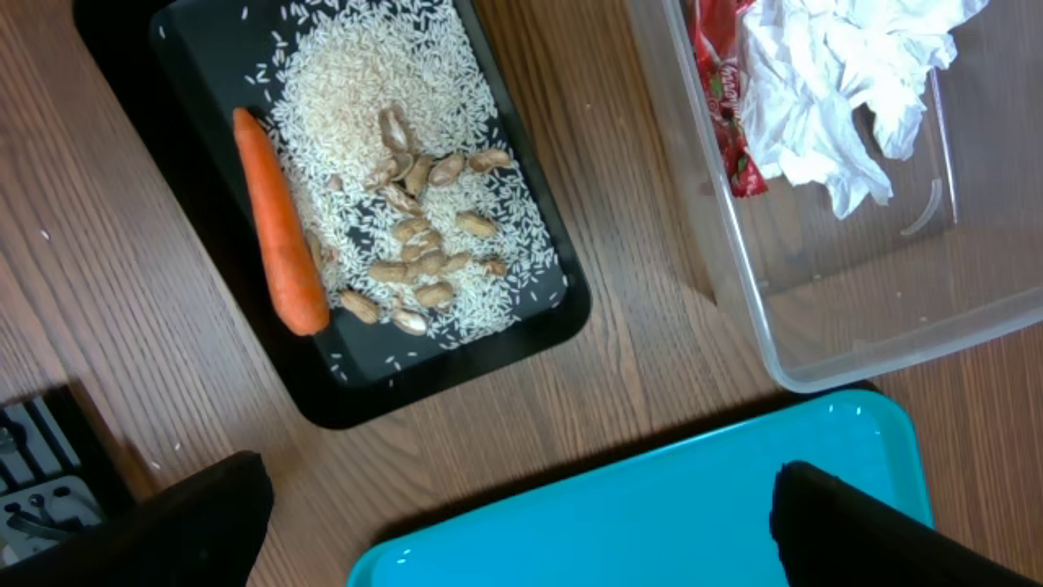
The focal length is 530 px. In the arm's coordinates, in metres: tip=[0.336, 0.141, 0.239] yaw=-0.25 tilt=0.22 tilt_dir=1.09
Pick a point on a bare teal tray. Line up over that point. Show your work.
Bare teal tray: at (654, 520)
Spot straight below the gripper: (503, 256)
Offset right in the picture: about 0.111 m
Offset up in the picture: about -0.195 m
Picture right, in the arm's axes = (cos(yaw), sin(yaw)) = (cos(-0.25), sin(-0.25)) = (0.969, -0.247)
Picture up, in the arm's axes = (-sin(yaw), cos(yaw)) = (0.247, 0.969)
Move = offset right * picture right + offset up * picture up = 0.111 * (0.969, -0.247) + (-0.195) * (0.247, 0.969) = (0.059, -0.216) m
Goal = tip + move = (0.336, 0.141) + (0.059, -0.216) = (0.395, -0.075) m
Length of the move = sqrt(0.059^2 + (-0.216)^2) = 0.224 m
Lined up before moving (within 0.02 m)? 0.224 >= 0.02, so no
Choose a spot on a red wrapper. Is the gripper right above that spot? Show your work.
Red wrapper: at (719, 74)
Spot straight below the gripper: (503, 256)
Offset right in the picture: about 0.111 m
Offset up in the picture: about 0.104 m
Picture right, in the arm's axes = (cos(yaw), sin(yaw)) = (cos(-0.25), sin(-0.25)) = (0.969, -0.247)
Picture up, in the arm's axes = (-sin(yaw), cos(yaw)) = (0.247, 0.969)
Move = offset right * picture right + offset up * picture up = 0.111 * (0.969, -0.247) + 0.104 * (0.247, 0.969) = (0.133, 0.073) m
Goal = tip + move = (0.336, 0.141) + (0.133, 0.073) = (0.469, 0.214) m
Length of the move = sqrt(0.133^2 + 0.073^2) = 0.152 m
Lined up (within 0.02 m)? 0.152 >= 0.02, so no
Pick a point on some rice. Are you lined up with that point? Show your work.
Rice: at (382, 56)
Spot straight below the gripper: (503, 256)
Offset right in the picture: about -0.068 m
Offset up in the picture: about 0.115 m
Picture right, in the arm's axes = (cos(yaw), sin(yaw)) = (cos(-0.25), sin(-0.25)) = (0.969, -0.247)
Picture up, in the arm's axes = (-sin(yaw), cos(yaw)) = (0.247, 0.969)
Move = offset right * picture right + offset up * picture up = -0.068 * (0.969, -0.247) + 0.115 * (0.247, 0.969) = (-0.037, 0.128) m
Goal = tip + move = (0.336, 0.141) + (-0.037, 0.128) = (0.299, 0.269) m
Length of the move = sqrt((-0.037)^2 + 0.128^2) = 0.133 m
Lined up (within 0.02 m)? 0.133 >= 0.02, so no
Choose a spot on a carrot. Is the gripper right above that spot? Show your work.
Carrot: at (295, 284)
Spot straight below the gripper: (503, 256)
Offset right in the picture: about -0.122 m
Offset up in the picture: about -0.012 m
Picture right, in the arm's axes = (cos(yaw), sin(yaw)) = (cos(-0.25), sin(-0.25)) = (0.969, -0.247)
Picture up, in the arm's axes = (-sin(yaw), cos(yaw)) = (0.247, 0.969)
Move = offset right * picture right + offset up * picture up = -0.122 * (0.969, -0.247) + (-0.012) * (0.247, 0.969) = (-0.121, 0.019) m
Goal = tip + move = (0.336, 0.141) + (-0.121, 0.019) = (0.215, 0.160) m
Length of the move = sqrt((-0.121)^2 + 0.019^2) = 0.122 m
Lined up (within 0.02 m)? 0.122 >= 0.02, so no
